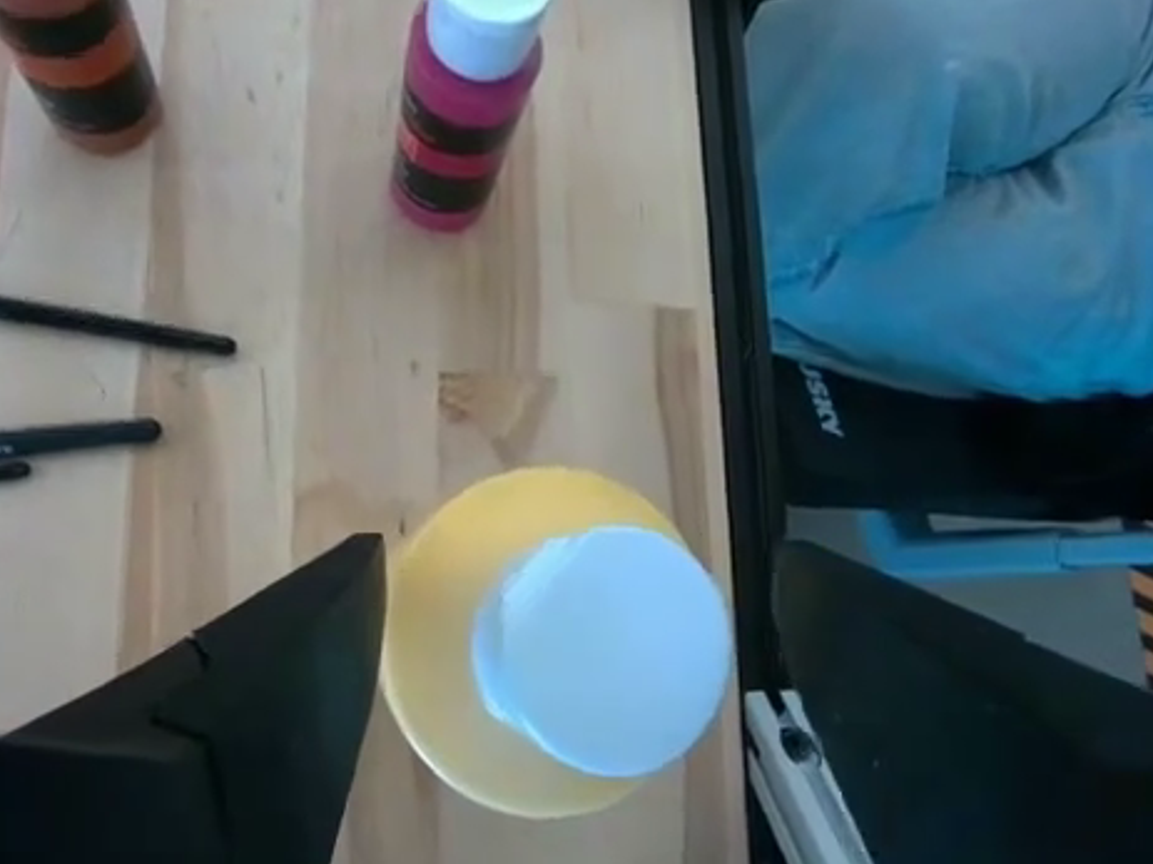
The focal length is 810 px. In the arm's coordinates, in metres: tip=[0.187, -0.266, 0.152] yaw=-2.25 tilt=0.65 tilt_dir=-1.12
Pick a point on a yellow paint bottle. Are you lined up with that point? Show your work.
Yellow paint bottle: at (566, 633)
Going straight down, the gripper lands at: (584, 571)
Gap right in the picture ≈ -0.012 m
Gap up in the picture ≈ -0.008 m
Picture right, in the arm's axes = (cos(yaw), sin(yaw)) = (cos(-2.25), sin(-2.25)) = (-0.628, -0.778)
Picture up, in the arm's axes = (-sin(yaw), cos(yaw)) = (0.778, -0.628)
Move = gap right × picture right + gap up × picture up = -0.012 × (-0.628, -0.778) + (-0.008) × (0.778, -0.628) = (0.001, 0.014) m
Goal = tip + move = (0.187, -0.266) + (0.001, 0.014) = (0.188, -0.252) m
Distance to move = √(0.001² + 0.014²) = 0.014 m
Lined up (within 0.02 m)? 0.014 < 0.02, so yes
